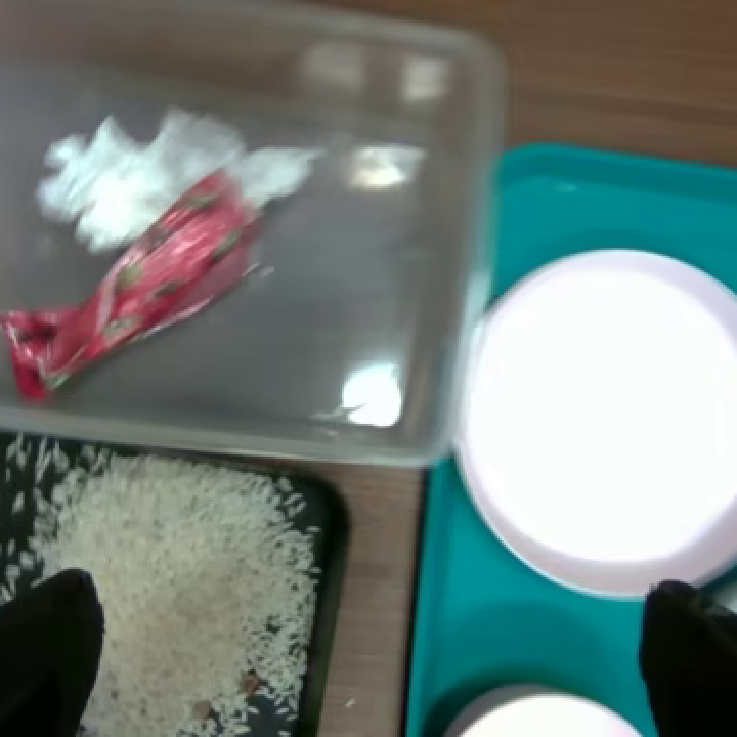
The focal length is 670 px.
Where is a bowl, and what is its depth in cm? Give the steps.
Position in the image: (625, 443)
Edge pixels: (588, 593), (671, 259)
Span in pixels = sqrt((671 - 588)**2 + (593 - 259)**2) = 344 px
Real span ~ 18.7 cm
Distance from the camera = focal length * real span / span in pixels = 670 * 18.7 / 344 = 36.4 cm
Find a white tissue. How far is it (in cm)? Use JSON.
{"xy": [119, 181], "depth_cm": 31.6}
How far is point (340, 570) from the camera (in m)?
0.36
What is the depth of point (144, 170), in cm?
31.4
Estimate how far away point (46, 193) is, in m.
0.33
